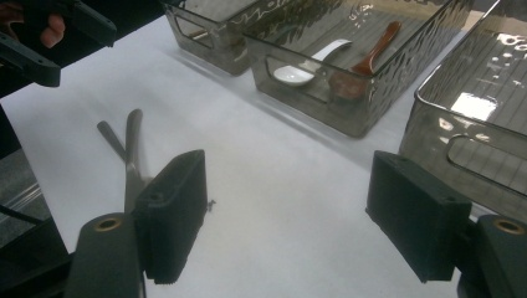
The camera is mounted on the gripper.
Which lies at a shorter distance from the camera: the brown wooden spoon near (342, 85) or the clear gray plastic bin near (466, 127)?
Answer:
The clear gray plastic bin.
